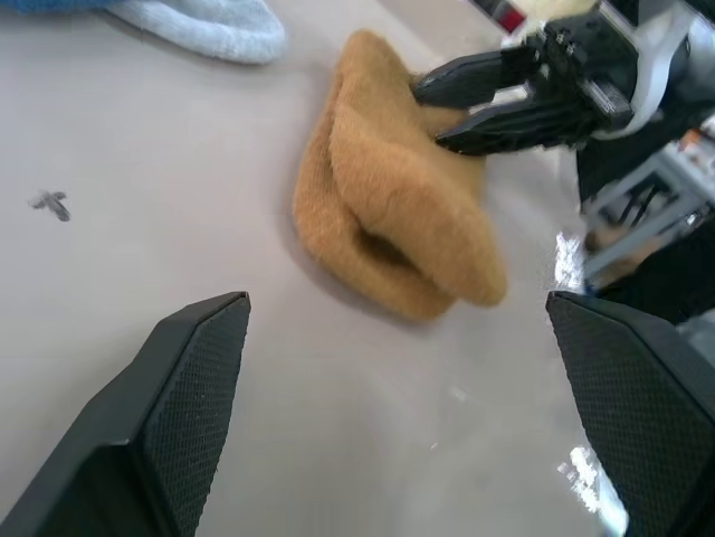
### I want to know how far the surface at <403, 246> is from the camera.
Approximately 0.140 m.

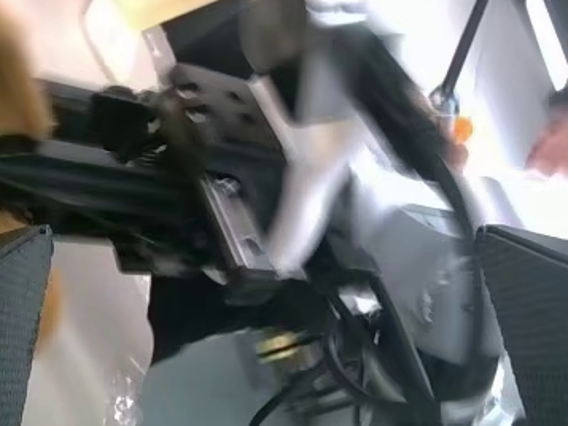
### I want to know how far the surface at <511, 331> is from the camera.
Approximately 0.096 m.

